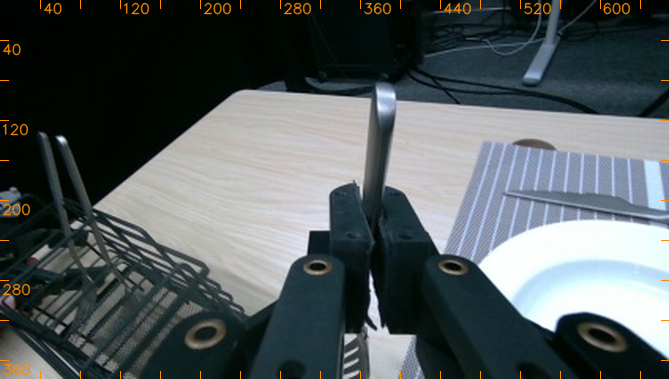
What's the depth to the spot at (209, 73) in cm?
In camera coordinates, the spot at (209, 73) has a depth of 136 cm.

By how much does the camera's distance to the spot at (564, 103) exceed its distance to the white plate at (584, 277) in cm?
Along the depth axis, the spot at (564, 103) lies beyond the white plate at (584, 277) by 112 cm.

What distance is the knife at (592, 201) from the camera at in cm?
The knife at (592, 201) sits 31 cm from the camera.

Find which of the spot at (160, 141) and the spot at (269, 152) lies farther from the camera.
Depth comparison of the spot at (160, 141) and the spot at (269, 152): the farther is the spot at (160, 141).

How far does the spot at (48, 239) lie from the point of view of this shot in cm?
By my estimate, the spot at (48, 239) is 41 cm from the camera.

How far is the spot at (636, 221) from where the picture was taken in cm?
From the viewpoint of this photo, the spot at (636, 221) is 29 cm away.

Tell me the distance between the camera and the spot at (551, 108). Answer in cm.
The distance from the camera to the spot at (551, 108) is 138 cm.

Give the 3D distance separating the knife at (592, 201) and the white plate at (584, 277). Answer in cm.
The actual distance between the knife at (592, 201) and the white plate at (584, 277) is close to 10 cm.

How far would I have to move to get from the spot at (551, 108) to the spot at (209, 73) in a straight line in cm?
The distance separating the spot at (551, 108) and the spot at (209, 73) is roughly 138 cm.

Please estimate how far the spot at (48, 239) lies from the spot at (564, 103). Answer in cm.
The Euclidean distance from the spot at (48, 239) to the spot at (564, 103) measures 165 cm.

